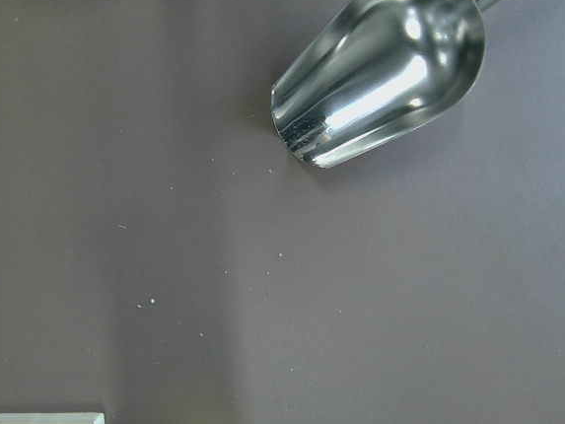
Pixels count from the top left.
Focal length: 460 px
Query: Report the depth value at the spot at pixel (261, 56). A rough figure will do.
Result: Roughly 337 millimetres
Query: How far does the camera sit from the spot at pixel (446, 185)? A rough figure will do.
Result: Roughly 338 millimetres
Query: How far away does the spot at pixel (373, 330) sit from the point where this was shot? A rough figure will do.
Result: Roughly 342 millimetres
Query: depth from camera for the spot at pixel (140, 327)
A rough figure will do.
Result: Roughly 343 millimetres
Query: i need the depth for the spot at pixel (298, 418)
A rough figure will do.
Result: Roughly 344 millimetres
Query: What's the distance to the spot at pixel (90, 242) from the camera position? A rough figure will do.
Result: Roughly 341 millimetres
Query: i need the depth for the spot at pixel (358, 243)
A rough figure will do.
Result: Roughly 340 millimetres
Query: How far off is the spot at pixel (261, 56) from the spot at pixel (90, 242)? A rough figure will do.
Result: Roughly 189 millimetres
